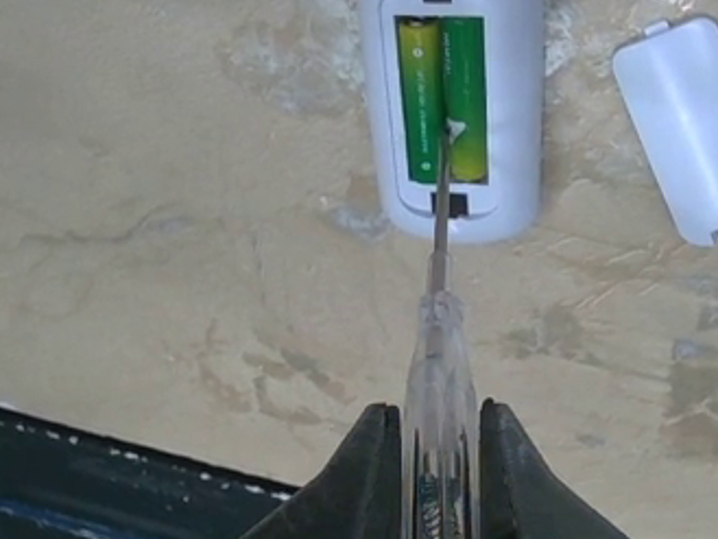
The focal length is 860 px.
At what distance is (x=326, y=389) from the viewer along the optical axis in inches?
12.47

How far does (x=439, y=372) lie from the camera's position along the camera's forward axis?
0.499 ft

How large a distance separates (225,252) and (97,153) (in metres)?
0.049

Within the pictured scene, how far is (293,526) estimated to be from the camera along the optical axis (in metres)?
0.091

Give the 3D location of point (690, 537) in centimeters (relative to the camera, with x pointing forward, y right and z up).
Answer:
(31.6, 12.8, -10.4)

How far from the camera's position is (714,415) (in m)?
0.277

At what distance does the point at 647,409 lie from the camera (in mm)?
282

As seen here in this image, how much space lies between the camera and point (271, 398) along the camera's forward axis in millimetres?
327

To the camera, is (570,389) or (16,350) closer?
(570,389)

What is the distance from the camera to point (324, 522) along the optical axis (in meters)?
0.091

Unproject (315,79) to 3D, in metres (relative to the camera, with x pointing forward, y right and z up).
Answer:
(0.242, -0.011, 0.052)

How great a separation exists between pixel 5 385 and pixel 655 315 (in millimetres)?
259

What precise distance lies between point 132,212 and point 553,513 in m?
0.223

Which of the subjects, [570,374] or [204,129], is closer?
[204,129]

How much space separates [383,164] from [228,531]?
21.7 centimetres

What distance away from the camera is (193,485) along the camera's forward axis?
1.207ft

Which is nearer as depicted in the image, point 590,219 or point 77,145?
point 590,219

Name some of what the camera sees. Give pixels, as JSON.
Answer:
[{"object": "clear-handled screwdriver", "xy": [444, 361]}]
